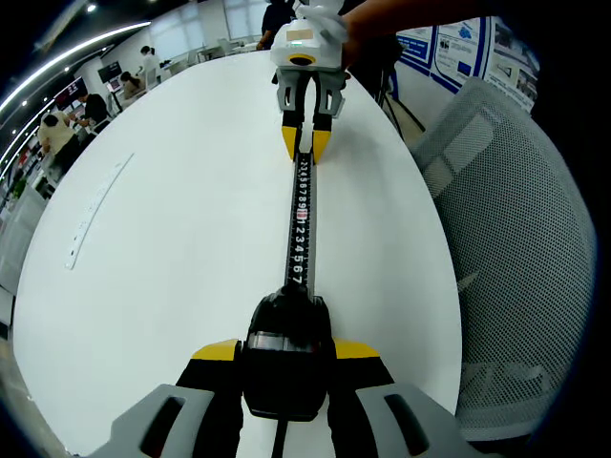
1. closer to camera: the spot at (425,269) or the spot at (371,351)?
the spot at (371,351)
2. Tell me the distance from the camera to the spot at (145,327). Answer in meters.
0.164 metres
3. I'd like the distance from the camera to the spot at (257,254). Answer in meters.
0.203 metres
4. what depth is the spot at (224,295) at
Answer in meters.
0.183 metres
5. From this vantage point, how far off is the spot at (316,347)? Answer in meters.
0.083 metres
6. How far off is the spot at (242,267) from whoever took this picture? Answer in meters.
0.196 metres
